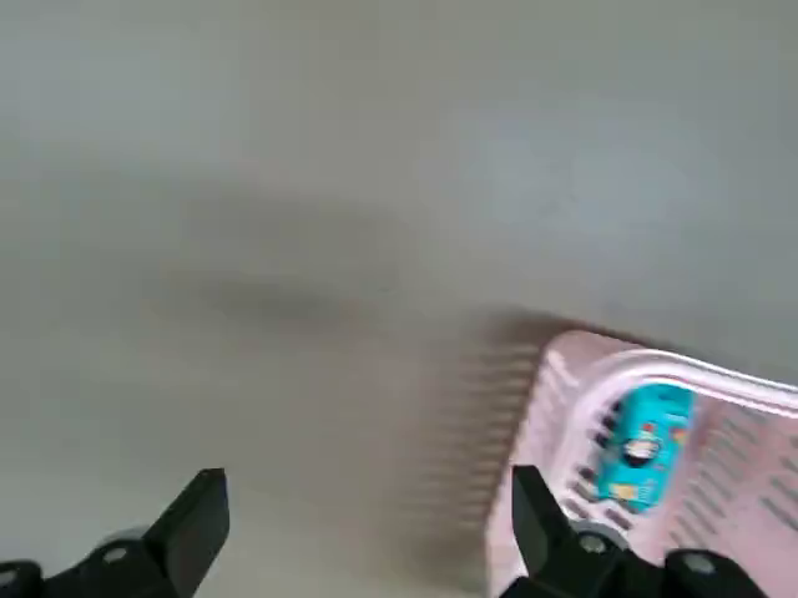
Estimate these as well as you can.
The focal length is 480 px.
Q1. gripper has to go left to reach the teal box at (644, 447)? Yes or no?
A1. No

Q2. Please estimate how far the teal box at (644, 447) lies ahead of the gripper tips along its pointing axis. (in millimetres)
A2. 238

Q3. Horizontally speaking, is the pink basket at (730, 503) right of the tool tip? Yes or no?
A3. Yes

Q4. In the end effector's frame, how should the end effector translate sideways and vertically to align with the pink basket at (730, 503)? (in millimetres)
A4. right: 271, down: 133

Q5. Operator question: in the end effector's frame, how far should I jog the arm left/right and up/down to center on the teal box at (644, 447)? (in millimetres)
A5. right: 212, down: 97

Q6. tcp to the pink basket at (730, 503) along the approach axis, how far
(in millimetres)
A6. 214

